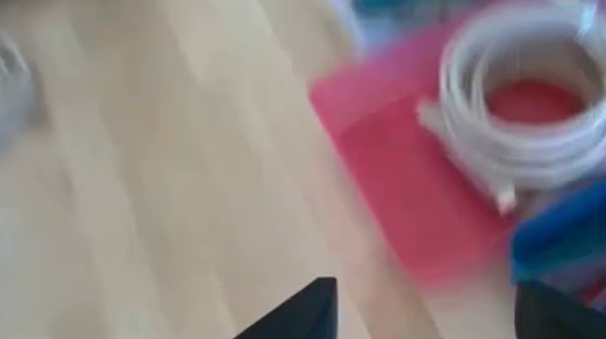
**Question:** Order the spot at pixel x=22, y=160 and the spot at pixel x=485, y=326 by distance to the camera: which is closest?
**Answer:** The spot at pixel x=485, y=326.

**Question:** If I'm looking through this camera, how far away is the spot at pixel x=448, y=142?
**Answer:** 16.3 inches.

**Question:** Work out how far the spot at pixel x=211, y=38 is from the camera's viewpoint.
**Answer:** 22.4 inches.

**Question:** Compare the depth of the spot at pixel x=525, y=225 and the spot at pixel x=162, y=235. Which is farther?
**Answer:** The spot at pixel x=162, y=235.

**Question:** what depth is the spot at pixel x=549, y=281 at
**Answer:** 14.2 inches.

